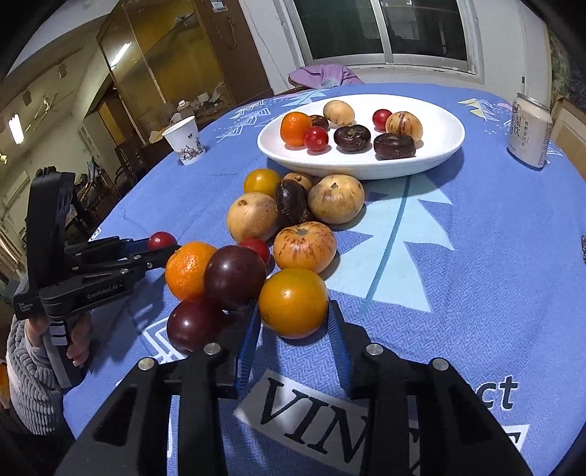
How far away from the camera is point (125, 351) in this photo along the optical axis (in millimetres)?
144

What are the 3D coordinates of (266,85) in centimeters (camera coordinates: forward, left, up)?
(123.3, 19.4, 111.6)

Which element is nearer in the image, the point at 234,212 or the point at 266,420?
the point at 266,420

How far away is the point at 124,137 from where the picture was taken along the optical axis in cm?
278.0

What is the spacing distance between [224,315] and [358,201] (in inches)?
4.78

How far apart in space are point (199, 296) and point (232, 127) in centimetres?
49.0

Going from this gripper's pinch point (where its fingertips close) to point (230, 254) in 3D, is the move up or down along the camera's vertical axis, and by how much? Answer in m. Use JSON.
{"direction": "up", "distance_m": 0.034}

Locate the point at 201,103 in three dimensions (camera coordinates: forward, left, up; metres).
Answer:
(1.333, 0.704, 1.106)

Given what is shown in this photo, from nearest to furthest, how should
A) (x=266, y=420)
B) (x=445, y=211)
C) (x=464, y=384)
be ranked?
(x=464, y=384)
(x=266, y=420)
(x=445, y=211)

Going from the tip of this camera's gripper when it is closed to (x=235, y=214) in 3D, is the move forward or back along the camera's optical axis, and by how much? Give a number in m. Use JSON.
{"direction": "forward", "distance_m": 0.038}

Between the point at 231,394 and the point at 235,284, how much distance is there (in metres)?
0.061

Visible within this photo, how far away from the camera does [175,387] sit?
61mm

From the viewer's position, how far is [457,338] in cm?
9.4

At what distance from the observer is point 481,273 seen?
11.2 cm

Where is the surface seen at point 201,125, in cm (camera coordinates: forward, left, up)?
(108.6, 54.1, 71.9)

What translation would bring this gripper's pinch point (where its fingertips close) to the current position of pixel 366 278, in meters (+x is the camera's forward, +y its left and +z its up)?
(0.011, -0.045, 0.018)

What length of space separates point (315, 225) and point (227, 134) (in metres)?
0.426

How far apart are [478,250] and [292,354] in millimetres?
146

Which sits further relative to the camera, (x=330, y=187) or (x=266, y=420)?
(x=330, y=187)

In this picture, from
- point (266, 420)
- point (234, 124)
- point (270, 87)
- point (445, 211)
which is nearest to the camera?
point (266, 420)

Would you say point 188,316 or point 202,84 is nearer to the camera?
point 188,316

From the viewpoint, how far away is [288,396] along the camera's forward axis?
4.06 inches

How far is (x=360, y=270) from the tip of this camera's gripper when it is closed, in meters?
0.051

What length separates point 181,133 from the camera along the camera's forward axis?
1.110 feet

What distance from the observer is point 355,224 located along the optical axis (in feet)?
0.564

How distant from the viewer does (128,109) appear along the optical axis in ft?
4.301

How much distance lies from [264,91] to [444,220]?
5.032 feet
